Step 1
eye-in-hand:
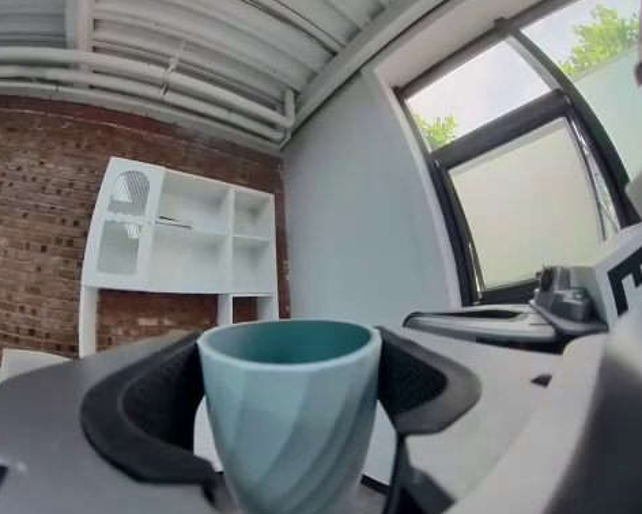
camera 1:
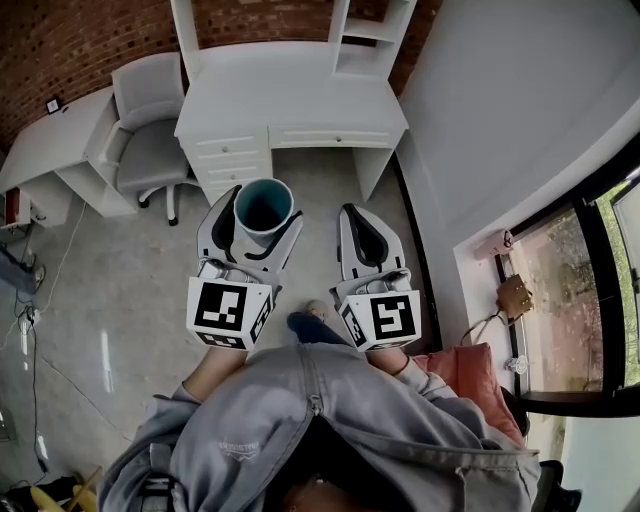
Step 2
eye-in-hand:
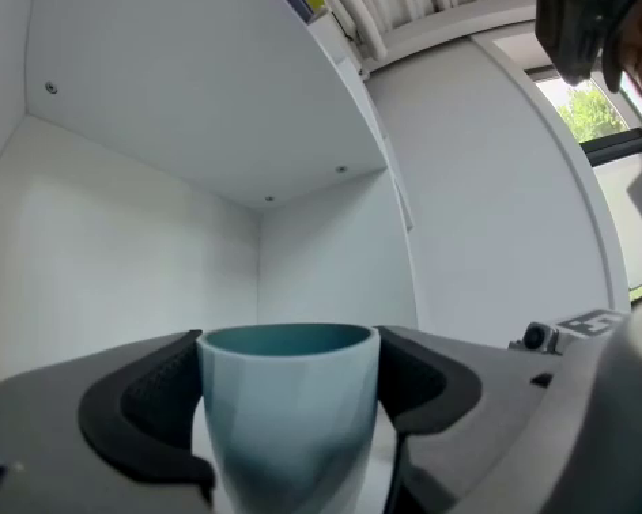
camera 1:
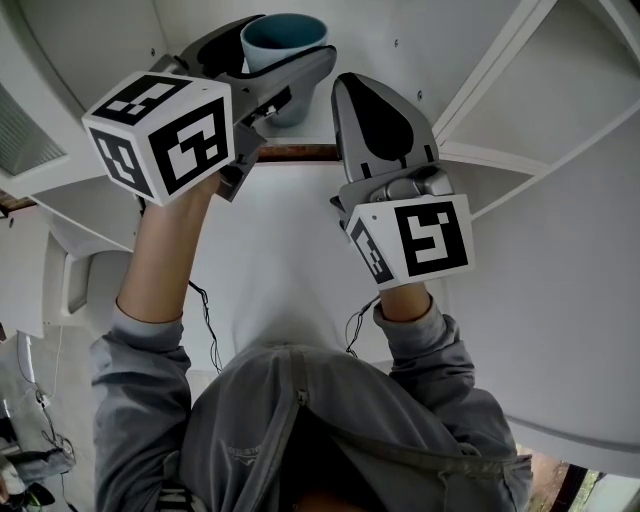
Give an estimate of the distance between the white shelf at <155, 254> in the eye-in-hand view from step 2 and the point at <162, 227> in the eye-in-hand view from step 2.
About 35 mm.

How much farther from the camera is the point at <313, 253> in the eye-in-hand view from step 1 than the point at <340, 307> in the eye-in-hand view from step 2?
1219 mm.

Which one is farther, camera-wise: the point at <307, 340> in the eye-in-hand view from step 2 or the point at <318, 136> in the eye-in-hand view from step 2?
The point at <318, 136> in the eye-in-hand view from step 2.

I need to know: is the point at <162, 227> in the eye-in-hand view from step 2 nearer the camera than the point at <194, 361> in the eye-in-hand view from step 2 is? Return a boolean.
False

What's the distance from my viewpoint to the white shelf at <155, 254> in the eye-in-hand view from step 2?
About 194 mm.

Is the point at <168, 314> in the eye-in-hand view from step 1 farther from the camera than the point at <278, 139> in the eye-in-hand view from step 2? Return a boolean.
True

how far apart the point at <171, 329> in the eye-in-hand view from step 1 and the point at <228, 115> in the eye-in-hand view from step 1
About 1499 mm.

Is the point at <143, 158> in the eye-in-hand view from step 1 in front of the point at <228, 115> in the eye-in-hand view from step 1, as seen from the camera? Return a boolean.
True

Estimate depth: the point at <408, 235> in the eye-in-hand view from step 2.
About 499 mm.

